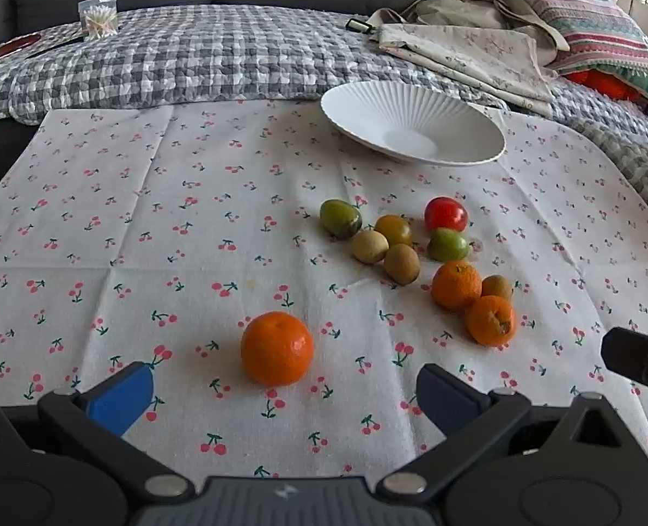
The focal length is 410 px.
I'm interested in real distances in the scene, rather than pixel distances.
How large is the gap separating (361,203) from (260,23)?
504 millimetres

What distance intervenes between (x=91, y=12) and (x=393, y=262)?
0.660 metres

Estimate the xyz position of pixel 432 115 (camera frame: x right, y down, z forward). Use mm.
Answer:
(141, -188, 484)

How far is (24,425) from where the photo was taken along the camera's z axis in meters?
0.074

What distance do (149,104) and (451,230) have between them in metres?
0.406

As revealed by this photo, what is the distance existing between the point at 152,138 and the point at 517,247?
39.9 centimetres

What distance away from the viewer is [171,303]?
0.261 meters

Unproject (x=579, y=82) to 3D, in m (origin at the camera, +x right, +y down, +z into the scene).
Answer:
(0.588, -0.404, 0.717)

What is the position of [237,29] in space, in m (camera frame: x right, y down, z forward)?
(-0.133, -0.383, 0.571)

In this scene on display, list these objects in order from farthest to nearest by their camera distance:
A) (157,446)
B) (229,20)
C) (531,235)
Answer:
1. (229,20)
2. (531,235)
3. (157,446)

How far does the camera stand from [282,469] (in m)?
0.192

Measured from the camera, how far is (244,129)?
43.7cm

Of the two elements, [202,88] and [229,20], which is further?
[229,20]

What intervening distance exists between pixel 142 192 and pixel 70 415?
0.310 metres

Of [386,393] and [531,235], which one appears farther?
[531,235]

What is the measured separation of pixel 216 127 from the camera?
44.4 centimetres

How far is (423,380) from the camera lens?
13.4 cm

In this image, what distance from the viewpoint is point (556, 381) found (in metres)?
0.241

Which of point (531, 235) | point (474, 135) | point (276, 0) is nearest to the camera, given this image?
point (531, 235)

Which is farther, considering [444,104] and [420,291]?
[444,104]

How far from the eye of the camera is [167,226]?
1.037 ft

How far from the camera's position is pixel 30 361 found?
0.687 ft

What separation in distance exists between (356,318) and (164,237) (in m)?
0.164
